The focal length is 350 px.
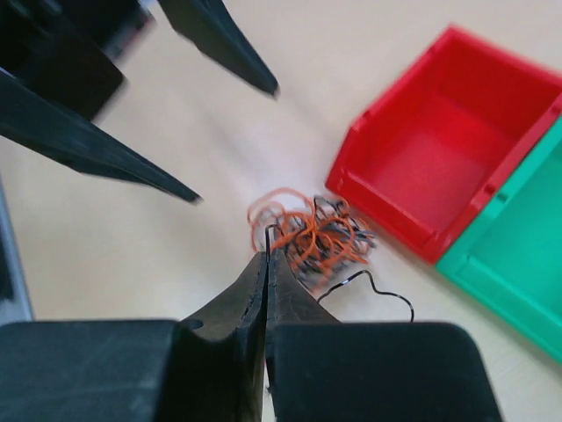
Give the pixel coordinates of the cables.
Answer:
(318, 239)

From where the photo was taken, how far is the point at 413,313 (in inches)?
11.80

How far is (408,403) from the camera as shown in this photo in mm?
29

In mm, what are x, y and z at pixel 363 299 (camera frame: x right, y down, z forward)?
(73, 77, 312)

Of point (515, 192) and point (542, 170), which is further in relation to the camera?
point (542, 170)

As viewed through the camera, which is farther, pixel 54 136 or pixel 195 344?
pixel 54 136

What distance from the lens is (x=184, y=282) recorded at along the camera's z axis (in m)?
0.35

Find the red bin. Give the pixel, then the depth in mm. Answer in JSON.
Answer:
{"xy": [439, 158], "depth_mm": 348}

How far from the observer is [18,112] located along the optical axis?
13.4cm

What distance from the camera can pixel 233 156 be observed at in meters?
0.40

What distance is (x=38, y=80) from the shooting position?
154mm

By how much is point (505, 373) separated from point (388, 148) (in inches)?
8.83

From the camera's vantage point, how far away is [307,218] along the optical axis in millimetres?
331

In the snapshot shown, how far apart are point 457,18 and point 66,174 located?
1.693 feet

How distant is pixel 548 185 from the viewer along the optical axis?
319mm

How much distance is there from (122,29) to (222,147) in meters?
0.22

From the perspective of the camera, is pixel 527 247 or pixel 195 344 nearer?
pixel 195 344

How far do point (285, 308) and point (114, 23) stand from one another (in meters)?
0.18

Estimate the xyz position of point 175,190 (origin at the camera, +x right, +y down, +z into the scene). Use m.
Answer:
(-0.053, -0.011, 0.170)
